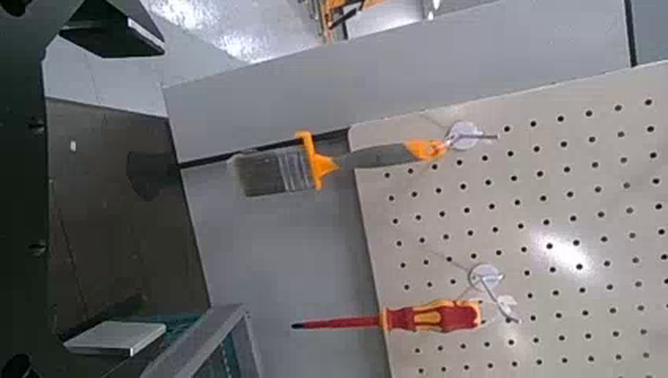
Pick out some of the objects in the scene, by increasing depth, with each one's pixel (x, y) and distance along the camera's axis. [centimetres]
red yellow screwdriver: [440, 315], 34.2 cm
white pegboard hook: [462, 136], 38.3 cm
beige pegboard: [571, 200], 39.1 cm
white pegboard hook: [482, 277], 41.5 cm

